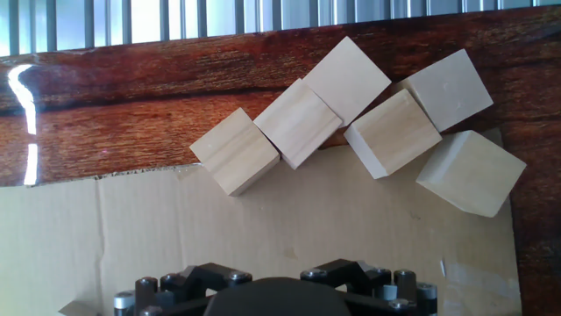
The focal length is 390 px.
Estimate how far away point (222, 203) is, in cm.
41.9
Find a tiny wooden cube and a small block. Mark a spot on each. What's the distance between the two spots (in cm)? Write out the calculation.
Tiny wooden cube: pixel (394, 132), depth ≈ 36.5 cm
Small block: pixel (237, 154), depth ≈ 36.1 cm
Gap in the image plane ≈ 14.6 cm
Depth gap = 36.5 - 36.1 = 0.4 cm
Distance = √(gap in the image plane² + depth gap²) = √(14.6² + 0.4²) = 14.6 cm
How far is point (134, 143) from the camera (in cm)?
42.2
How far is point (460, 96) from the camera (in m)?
0.37
